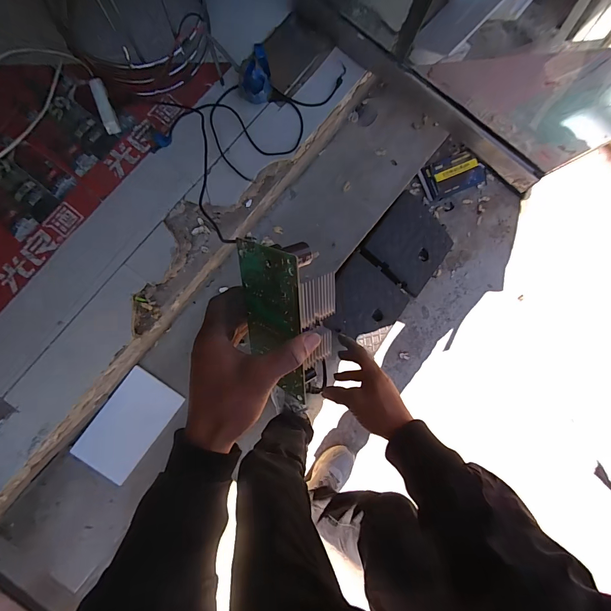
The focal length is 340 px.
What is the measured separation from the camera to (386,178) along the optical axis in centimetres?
105.1

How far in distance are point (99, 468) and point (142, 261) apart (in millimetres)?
618

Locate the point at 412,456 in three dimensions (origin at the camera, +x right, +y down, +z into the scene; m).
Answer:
(0.126, 0.179, 0.403)

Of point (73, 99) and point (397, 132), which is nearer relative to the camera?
point (73, 99)

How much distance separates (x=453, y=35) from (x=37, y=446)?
1552mm

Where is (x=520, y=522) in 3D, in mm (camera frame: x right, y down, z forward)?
(209, 211, 331)

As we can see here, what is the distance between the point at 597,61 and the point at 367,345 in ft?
2.745

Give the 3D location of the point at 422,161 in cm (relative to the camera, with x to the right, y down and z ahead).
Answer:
(36.9, -45.2, 106.8)

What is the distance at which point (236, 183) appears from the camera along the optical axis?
0.862 meters

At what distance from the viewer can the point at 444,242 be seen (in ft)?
3.757

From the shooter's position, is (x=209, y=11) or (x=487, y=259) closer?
(x=209, y=11)

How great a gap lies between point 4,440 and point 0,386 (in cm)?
12.6

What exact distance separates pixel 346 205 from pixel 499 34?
0.650 m

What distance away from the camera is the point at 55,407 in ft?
2.667

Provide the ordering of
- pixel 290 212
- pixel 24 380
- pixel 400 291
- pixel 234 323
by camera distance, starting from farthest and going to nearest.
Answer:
pixel 400 291
pixel 290 212
pixel 24 380
pixel 234 323

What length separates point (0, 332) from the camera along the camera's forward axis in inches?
31.40

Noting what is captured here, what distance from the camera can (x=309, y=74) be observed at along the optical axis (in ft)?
2.837

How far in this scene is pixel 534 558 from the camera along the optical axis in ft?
0.980

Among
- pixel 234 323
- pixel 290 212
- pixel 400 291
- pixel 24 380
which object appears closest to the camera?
pixel 234 323

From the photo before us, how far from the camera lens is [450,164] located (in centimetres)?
115.8

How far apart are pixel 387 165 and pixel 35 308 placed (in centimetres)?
102.9

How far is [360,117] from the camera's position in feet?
3.417

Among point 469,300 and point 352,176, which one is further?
point 469,300
